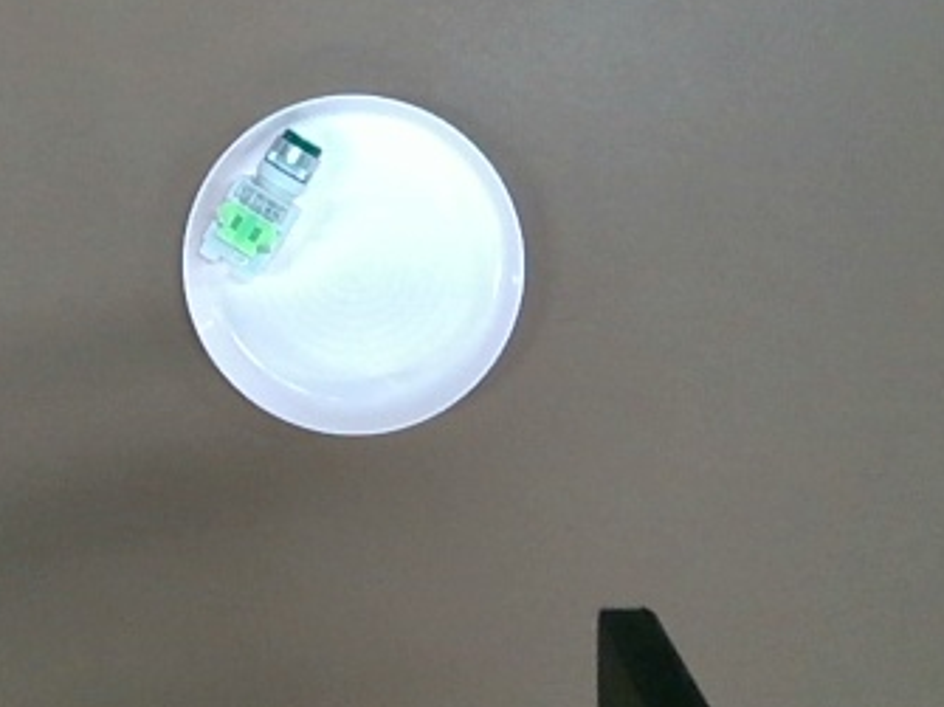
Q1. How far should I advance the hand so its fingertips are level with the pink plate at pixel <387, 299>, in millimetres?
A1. Still 438 mm.

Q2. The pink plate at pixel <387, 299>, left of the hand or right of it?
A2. That's right.

